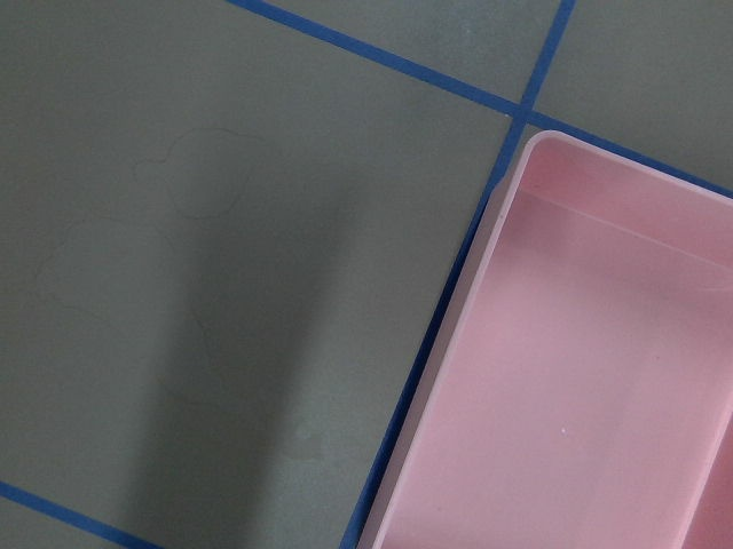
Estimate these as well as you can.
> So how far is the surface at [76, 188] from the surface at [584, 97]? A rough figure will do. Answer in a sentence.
I'd say 15 inches.
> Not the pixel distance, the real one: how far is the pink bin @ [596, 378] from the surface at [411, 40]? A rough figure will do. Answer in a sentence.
That's roughly 11 inches.
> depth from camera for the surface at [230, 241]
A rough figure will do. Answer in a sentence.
I'd say 15 inches.
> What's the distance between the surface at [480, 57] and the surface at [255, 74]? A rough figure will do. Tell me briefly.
Looks like 6 inches.
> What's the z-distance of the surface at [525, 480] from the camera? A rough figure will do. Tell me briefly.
Roughly 15 inches.
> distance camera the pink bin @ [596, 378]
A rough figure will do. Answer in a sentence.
It's about 15 inches away.
